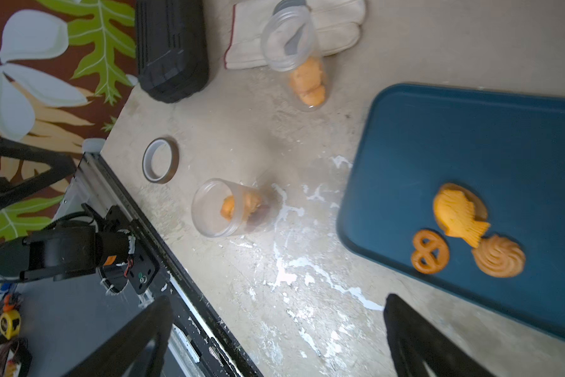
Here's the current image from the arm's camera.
<question>Drag the blue tray at [500, 143] horizontally toward the nearest side edge of the frame. Which of its sides is at the back, left or right?</question>
<answer>left</answer>
<question>Which direction of camera yaw, left or right, would take the blue tray at [500, 143] farther from the middle of the image?</question>
<answer>left</answer>
<question>Would telling the robot to swing its gripper rightward in the camera frame send it toward it or away from it, with respect to the white glove?</question>
<answer>toward it</answer>
<question>Which direction in the picture, right or left, would the white glove travel if it were pushed directly away from the gripper?</question>
<answer>right</answer>
